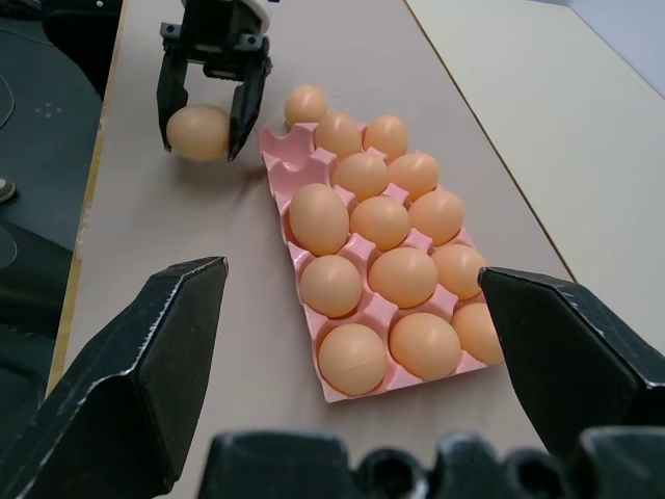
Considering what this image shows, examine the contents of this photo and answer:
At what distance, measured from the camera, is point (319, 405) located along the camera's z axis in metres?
0.239

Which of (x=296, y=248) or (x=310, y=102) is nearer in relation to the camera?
(x=296, y=248)

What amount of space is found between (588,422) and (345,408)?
0.623ft

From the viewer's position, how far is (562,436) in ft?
0.234

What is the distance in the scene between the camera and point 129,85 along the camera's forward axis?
37.9 cm

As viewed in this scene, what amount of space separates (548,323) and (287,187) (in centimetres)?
26.5

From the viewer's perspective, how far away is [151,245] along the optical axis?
0.922 ft

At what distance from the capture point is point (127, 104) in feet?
1.184

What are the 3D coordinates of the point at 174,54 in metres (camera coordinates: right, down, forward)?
(-0.113, -0.143, 0.302)

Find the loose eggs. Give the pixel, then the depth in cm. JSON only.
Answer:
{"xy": [379, 220], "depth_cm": 28.0}

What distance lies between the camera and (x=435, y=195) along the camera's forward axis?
30.8cm

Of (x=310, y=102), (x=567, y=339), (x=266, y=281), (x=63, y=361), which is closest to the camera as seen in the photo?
(x=567, y=339)

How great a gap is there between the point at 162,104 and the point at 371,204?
171 mm

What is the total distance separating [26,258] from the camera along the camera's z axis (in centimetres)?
41.0

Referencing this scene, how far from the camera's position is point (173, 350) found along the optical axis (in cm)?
6.7

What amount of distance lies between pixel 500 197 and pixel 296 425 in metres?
0.285

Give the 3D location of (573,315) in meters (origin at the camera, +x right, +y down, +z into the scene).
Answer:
(0.041, 0.011, 0.068)

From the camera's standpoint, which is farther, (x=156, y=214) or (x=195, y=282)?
(x=156, y=214)
